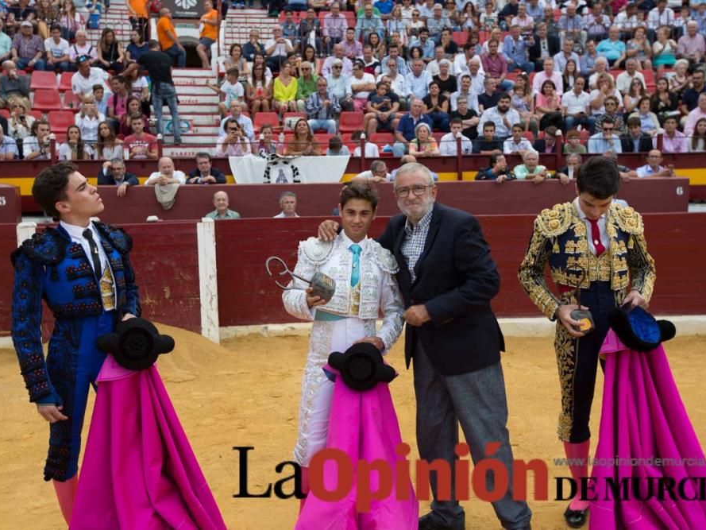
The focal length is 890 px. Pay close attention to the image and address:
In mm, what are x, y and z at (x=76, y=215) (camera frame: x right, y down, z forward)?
(-978, -174, 3164)

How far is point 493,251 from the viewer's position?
289 inches

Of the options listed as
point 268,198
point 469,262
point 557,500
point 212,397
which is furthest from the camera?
point 268,198

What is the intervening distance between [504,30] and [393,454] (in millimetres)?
12199

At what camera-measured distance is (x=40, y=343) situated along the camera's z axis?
308 cm

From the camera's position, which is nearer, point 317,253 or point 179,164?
point 317,253

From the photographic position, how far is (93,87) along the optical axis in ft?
35.5

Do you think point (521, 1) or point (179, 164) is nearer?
point (179, 164)

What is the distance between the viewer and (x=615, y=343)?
10.8ft

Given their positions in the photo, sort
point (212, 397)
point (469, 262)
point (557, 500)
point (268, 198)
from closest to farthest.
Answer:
1. point (469, 262)
2. point (557, 500)
3. point (212, 397)
4. point (268, 198)

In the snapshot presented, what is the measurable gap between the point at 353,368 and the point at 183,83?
10105mm

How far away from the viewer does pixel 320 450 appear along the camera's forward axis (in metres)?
3.20

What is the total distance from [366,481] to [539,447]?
71.5 inches

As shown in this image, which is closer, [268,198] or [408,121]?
[268,198]

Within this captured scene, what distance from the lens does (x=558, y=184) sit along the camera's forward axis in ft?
30.5

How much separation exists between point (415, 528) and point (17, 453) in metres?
2.48

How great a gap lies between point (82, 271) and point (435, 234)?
124 cm

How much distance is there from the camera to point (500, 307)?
24.1 ft

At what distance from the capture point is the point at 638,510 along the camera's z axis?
317cm

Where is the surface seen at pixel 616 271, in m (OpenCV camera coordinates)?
(1.00, 0.02, 3.40)

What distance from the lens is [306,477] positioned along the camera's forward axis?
10.8 ft

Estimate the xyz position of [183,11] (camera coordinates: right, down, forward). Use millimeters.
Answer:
(-2559, -3832, 13521)

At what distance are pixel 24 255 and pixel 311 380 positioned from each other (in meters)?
1.09
